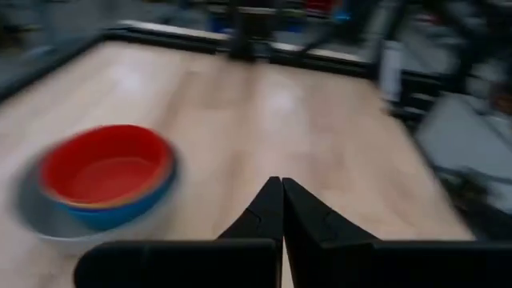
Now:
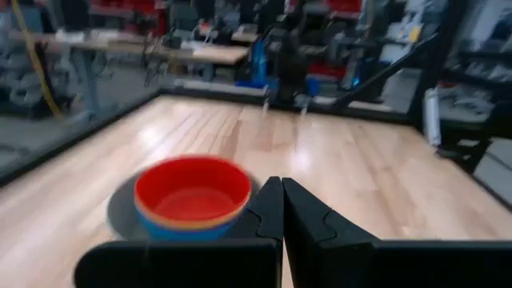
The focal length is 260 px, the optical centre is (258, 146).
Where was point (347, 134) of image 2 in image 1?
[302, 90]
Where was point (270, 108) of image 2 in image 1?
[227, 58]
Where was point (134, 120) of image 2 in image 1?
[71, 73]
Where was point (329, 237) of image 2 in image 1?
on the gripper
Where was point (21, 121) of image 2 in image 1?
out of view
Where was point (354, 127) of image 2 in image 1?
[311, 81]
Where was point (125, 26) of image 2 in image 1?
out of view
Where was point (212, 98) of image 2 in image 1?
[165, 45]
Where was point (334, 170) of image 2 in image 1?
[277, 132]
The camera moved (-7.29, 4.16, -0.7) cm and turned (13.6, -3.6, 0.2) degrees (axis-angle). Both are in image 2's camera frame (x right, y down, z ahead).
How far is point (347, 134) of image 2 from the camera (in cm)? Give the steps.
Match in image 1: (302, 90)
Lens distortion: small
With the camera's turn undone = (302, 90) rotated by (-13.6, 3.6, -0.2) degrees = (318, 152)
Disparity in x = 318 - 347 = -29 px
Pixels from centre = 318 - 258 = 60 px
Depth = (focal length × move right - pixels from centre × move ahead) / disparity = (260 × (-7.29) - 60 × (-0.7)) / (-29) = (-1895.4 - (-42)) / (-29) = -1853.4 / (-29) = 63.9 cm
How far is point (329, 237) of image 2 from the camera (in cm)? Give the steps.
Match in image 1: it moves with the camera, so can't triangulate
Depth ≈ 6.0 cm
